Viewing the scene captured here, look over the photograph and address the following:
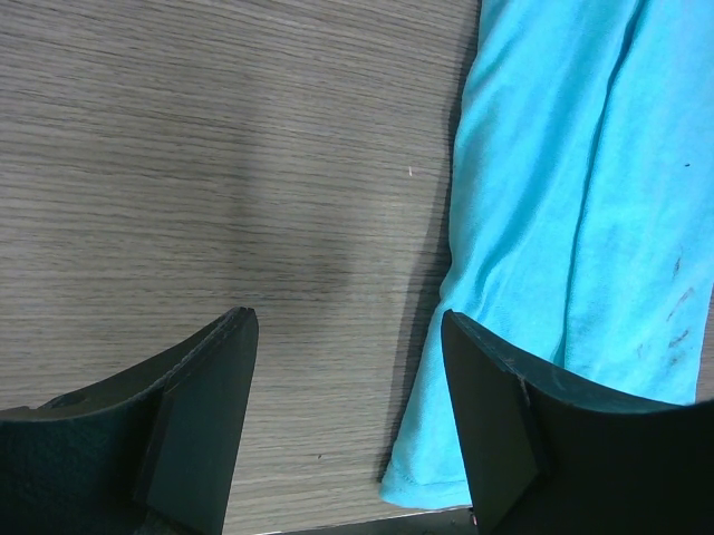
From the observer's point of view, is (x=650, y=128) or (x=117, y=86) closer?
(x=117, y=86)

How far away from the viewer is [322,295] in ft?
0.623

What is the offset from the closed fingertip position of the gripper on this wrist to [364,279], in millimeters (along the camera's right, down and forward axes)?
(6, -14, 45)

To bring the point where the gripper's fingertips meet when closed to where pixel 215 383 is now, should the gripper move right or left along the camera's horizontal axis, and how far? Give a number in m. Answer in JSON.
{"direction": "left", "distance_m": 0.031}

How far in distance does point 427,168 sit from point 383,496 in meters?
0.157

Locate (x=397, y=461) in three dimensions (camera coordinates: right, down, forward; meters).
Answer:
(0.019, 0.092, 0.209)

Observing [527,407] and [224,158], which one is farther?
[224,158]

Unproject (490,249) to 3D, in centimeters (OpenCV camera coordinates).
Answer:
(5.9, -0.9, 19.6)

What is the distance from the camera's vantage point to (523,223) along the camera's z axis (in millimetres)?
198

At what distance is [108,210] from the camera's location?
159 mm

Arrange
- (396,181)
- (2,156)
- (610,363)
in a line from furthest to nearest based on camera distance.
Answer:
(610,363), (396,181), (2,156)

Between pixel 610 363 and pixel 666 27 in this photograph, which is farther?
pixel 610 363

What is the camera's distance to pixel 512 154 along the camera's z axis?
0.628 ft

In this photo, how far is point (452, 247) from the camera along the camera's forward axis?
0.197 meters

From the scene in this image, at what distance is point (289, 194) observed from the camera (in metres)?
0.178

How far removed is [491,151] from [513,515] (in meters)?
0.146

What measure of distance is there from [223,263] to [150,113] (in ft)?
0.200

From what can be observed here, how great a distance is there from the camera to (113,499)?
0.064m

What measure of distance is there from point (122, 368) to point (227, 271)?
0.055 meters

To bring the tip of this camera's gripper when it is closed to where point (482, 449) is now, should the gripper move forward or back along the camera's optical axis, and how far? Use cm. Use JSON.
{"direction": "back", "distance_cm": 4.3}

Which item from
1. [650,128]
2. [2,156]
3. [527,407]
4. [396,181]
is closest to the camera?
[527,407]

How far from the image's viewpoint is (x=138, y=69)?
0.154 m

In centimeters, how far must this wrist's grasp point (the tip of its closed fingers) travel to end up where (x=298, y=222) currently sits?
5.4

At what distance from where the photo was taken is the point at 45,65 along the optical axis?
14.5 centimetres

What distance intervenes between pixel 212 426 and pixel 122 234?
0.304 feet

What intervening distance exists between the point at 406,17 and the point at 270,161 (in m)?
0.082

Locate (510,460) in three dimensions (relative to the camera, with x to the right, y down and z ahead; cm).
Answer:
(3.1, 3.8, 8.7)
